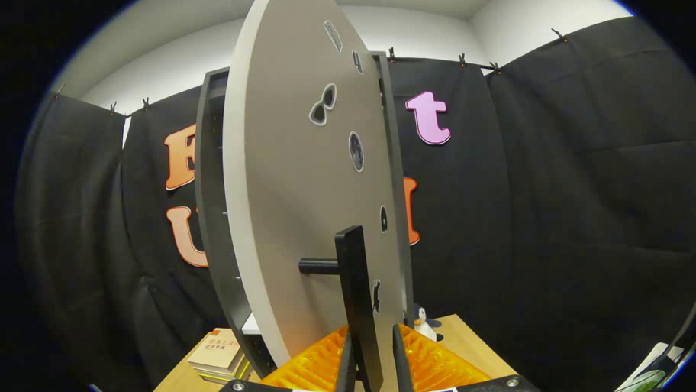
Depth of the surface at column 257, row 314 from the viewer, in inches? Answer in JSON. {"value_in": 4.6}
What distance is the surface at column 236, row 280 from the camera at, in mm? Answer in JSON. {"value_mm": 477}
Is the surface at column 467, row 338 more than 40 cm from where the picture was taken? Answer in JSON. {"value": true}
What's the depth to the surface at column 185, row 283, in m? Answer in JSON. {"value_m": 0.816}
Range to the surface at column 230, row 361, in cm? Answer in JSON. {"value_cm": 48.8}
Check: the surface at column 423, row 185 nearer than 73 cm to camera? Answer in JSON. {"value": false}
